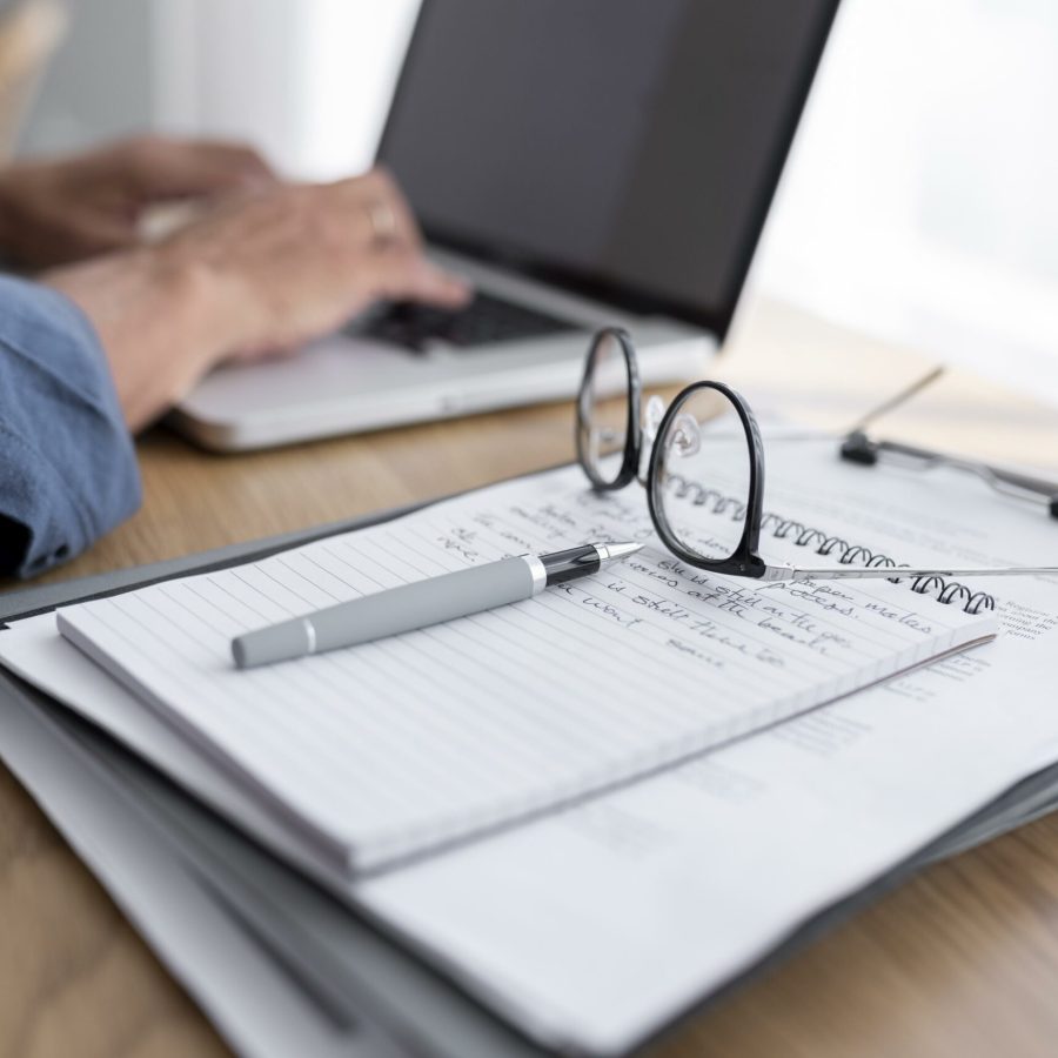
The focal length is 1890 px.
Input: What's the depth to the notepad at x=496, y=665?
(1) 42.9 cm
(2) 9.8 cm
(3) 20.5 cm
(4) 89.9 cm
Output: 1
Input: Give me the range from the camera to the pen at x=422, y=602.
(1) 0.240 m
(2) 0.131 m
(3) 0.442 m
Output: 3
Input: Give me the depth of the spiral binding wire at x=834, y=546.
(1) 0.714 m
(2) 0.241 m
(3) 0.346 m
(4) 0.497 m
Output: 4
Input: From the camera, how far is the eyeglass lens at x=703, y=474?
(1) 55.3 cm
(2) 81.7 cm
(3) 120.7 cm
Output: 1
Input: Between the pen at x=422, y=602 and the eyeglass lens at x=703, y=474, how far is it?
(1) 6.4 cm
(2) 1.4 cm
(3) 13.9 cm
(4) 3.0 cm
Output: 3
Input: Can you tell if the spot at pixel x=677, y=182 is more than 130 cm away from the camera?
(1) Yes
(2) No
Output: 2
